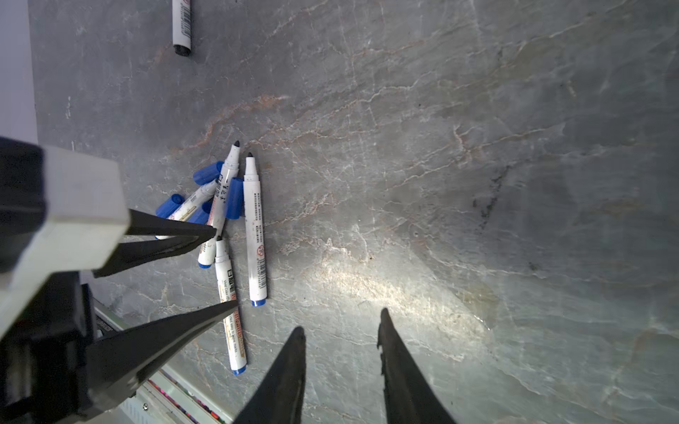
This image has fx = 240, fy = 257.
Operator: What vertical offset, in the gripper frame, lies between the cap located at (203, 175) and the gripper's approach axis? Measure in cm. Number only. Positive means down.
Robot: -0.9
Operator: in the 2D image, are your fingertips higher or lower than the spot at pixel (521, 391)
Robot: higher
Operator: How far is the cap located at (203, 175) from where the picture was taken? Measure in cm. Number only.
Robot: 22.4
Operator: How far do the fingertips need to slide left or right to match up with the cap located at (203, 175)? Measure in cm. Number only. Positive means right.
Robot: -12.9
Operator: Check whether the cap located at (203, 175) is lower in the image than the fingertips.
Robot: no
